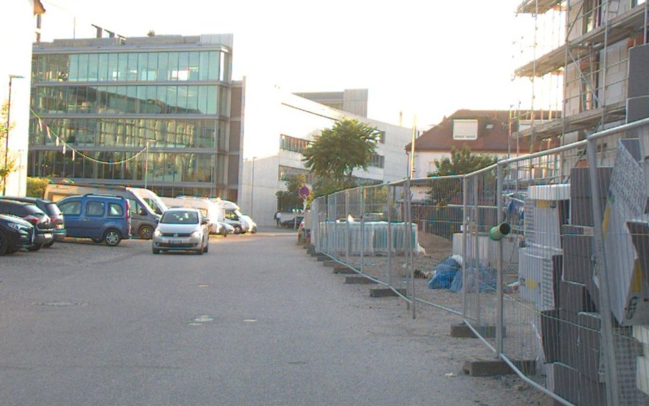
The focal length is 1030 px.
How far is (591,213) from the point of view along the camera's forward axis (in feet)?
23.4

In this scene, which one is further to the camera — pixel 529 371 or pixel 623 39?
pixel 623 39

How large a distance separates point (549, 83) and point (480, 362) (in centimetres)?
2495

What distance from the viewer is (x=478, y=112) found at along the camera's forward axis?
75.5 metres

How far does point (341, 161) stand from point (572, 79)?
22549 millimetres

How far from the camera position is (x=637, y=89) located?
892 centimetres

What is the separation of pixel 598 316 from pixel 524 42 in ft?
93.5

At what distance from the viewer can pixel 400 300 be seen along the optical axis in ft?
57.9

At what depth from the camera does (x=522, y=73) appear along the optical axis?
110 ft

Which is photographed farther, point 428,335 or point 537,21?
point 537,21

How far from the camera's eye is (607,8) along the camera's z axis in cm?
2939

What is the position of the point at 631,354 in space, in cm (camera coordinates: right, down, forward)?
(201, 95, 686)

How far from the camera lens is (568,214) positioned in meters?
7.77

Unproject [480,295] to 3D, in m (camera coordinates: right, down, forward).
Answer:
(1.80, 1.02, 12.04)

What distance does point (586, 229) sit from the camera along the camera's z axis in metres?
7.17

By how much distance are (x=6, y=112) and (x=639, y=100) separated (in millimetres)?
35244

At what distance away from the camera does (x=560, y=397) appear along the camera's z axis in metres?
8.57

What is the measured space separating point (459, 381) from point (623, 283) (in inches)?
128

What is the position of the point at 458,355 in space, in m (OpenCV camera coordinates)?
(1.46, 1.58, 11.29)

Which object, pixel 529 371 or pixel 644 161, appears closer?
pixel 644 161

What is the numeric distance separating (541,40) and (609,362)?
25.7 m

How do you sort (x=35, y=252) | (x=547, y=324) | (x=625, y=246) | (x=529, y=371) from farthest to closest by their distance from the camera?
(x=35, y=252) > (x=529, y=371) > (x=547, y=324) > (x=625, y=246)

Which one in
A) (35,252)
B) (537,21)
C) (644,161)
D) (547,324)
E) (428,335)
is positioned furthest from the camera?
(537,21)
